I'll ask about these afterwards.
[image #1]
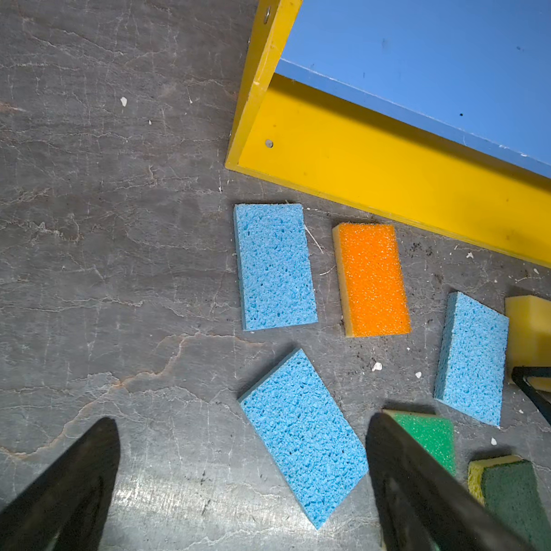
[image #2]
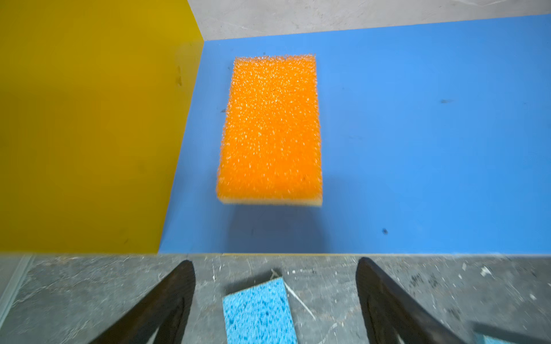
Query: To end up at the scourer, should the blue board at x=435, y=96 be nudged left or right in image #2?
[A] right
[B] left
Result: B
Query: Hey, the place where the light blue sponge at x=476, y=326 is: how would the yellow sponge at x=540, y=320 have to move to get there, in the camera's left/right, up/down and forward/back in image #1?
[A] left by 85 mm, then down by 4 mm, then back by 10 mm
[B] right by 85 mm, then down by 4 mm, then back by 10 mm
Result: A
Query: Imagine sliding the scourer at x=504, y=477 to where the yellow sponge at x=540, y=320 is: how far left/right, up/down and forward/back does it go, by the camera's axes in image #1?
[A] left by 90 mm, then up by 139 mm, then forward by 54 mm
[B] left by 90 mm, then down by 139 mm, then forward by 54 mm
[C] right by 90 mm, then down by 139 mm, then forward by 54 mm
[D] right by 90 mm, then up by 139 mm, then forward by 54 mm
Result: D
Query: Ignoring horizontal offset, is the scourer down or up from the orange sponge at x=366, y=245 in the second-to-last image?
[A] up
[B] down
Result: B
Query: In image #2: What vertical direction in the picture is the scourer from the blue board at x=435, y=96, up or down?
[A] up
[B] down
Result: B
